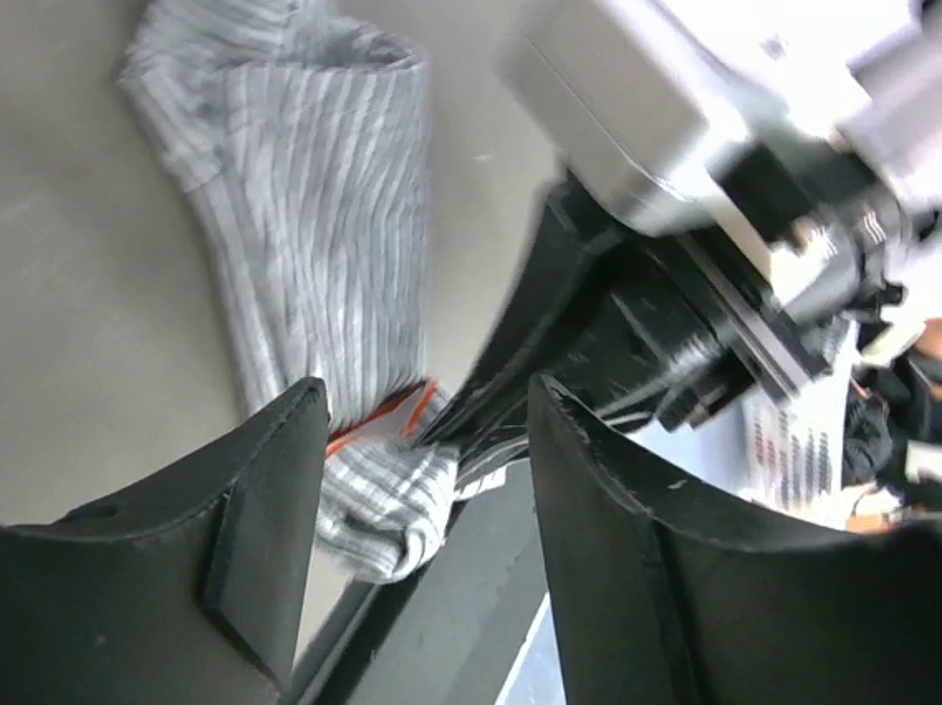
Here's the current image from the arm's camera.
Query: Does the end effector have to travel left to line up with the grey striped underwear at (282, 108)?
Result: Yes.
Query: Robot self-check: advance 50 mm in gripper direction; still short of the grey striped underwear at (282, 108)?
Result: Yes.
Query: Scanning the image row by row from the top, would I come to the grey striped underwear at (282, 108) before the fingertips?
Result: Yes.
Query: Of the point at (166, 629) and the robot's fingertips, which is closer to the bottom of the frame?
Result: The point at (166, 629).
